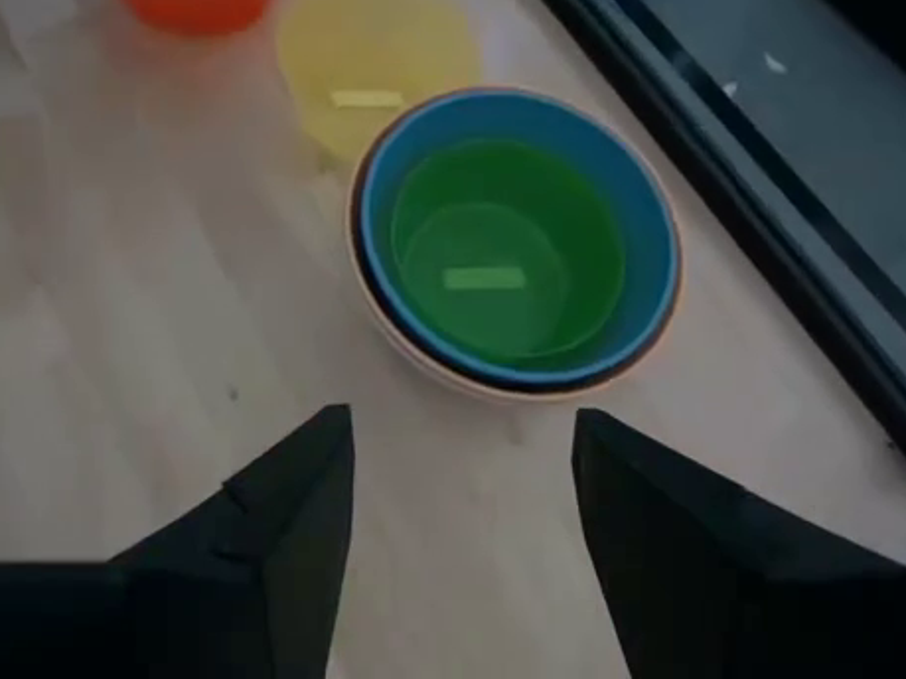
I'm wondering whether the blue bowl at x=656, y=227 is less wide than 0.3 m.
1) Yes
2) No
1
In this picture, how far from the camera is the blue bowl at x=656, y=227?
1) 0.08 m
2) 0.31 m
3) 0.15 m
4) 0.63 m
2
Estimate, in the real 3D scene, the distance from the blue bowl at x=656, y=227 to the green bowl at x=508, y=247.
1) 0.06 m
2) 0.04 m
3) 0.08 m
3
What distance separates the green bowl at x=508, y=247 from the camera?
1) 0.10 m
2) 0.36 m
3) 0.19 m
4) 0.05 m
2
